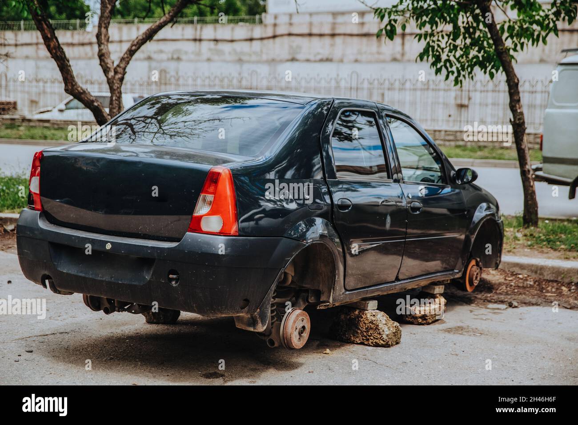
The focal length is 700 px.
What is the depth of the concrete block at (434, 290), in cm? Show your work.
Endpoints: (421, 290), (444, 289)
True span: about 19.1 cm
Apparent span = sqrt((444 - 421)^2 + (290 - 289)^2) = 23 px
Distance = focal length * true span / apparent span = 700 * 19.1 / 23 = 581.3 cm
